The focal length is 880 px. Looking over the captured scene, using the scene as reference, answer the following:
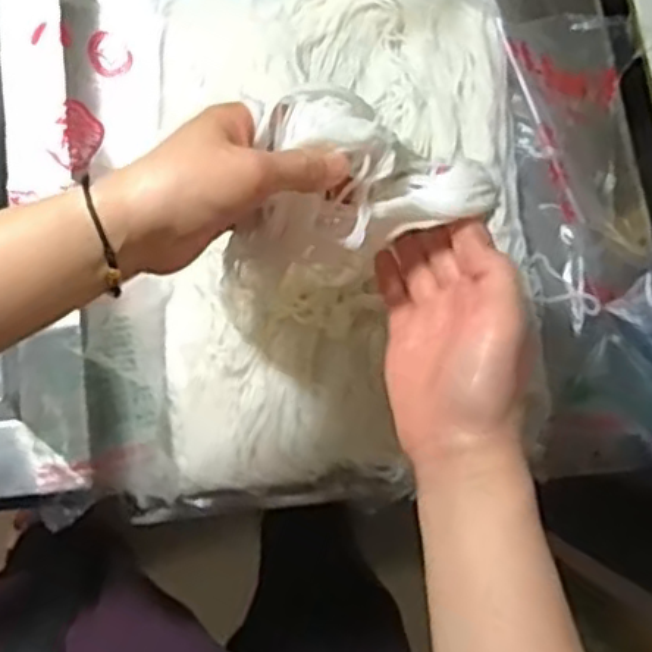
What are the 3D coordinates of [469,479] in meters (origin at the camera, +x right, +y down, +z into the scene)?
(0.059, 0.060, 0.404)

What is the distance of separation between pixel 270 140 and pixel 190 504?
1.001 ft

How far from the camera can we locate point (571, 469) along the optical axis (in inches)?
26.53

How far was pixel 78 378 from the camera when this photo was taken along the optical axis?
551 millimetres

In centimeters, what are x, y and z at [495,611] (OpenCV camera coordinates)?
(6.4, 10.6, 38.4)

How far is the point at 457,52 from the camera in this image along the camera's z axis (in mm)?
652

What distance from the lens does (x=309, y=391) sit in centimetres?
62.7

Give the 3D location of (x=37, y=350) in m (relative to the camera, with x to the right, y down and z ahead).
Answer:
(-0.181, 0.013, 0.549)

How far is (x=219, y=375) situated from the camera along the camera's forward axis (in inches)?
23.92

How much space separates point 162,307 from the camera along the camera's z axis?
62.8 cm

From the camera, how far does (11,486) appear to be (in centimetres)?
55.3

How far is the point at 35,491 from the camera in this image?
552 mm

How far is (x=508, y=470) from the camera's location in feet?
1.315

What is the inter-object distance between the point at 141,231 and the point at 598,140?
435 mm
